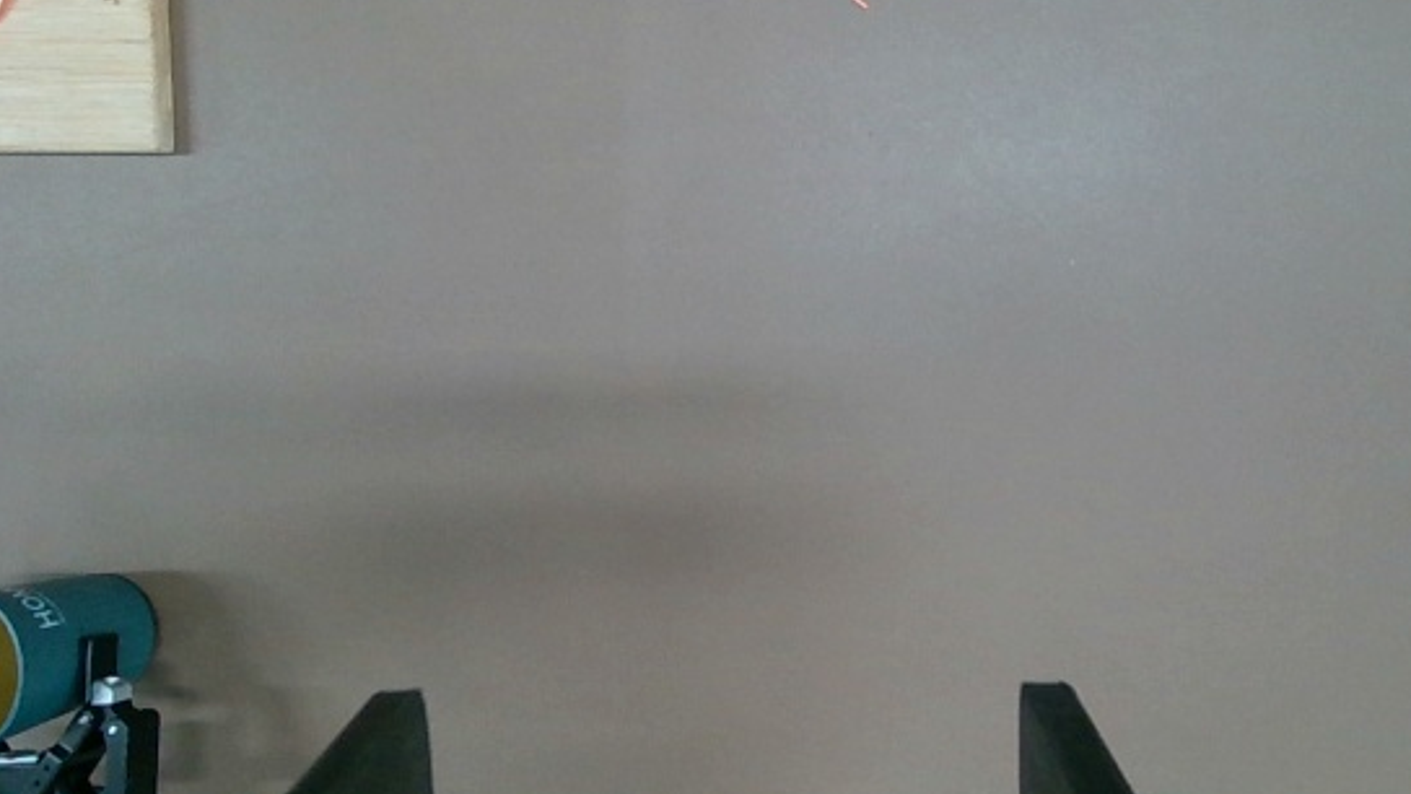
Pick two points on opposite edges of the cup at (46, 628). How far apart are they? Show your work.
Physical span ~ 7.8 cm
Endpoints: (39, 582), (61, 715)
Span in the image = sqrt((61 - 39)**2 + (715 - 582)**2) = 135 px
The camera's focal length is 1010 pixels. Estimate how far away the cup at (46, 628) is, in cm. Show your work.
Distance = focal length * physical span / span in the image = 1010 * 7.8 / 135 = 58.4 cm
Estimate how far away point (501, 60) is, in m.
0.590
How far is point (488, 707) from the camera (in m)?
0.632
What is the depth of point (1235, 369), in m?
0.590
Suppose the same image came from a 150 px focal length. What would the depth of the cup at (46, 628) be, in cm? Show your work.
Distance = focal length * physical span / span in the image = 150 * 7.8 / 135 = 8.7 cm
